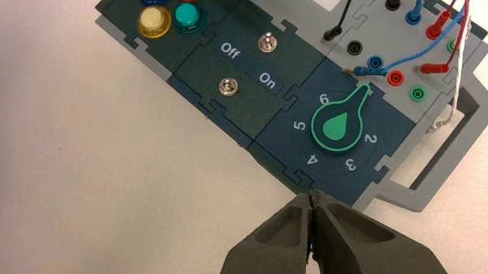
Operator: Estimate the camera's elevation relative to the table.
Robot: Approx. 14.8 inches.
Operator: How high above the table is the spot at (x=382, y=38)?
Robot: Approx. 3.3 inches.
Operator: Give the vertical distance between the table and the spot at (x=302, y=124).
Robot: Approx. 3.3 inches.
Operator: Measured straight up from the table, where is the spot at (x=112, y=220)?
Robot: Approx. 0.0 inches.
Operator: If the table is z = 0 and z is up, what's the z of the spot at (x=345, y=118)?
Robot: Approx. 4.1 inches.
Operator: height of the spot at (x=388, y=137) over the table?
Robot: Approx. 3.3 inches.
